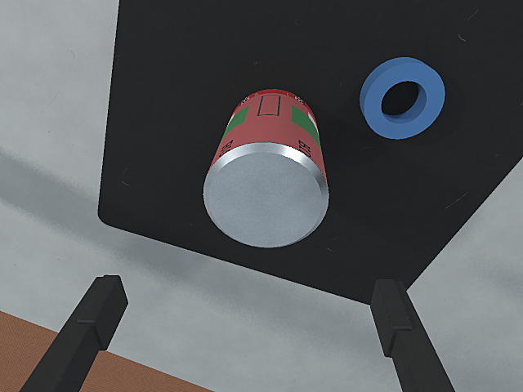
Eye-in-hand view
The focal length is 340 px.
What's the camera's distance to the can at pixel (268, 172)? No need to be exact.
About 0.19 meters.

What's the camera's distance to the roll of tape at pixel (420, 109)? No need to be exact.
About 0.26 meters.

What's the camera's distance to point (29, 299)? No need to be exact.
About 0.44 meters.

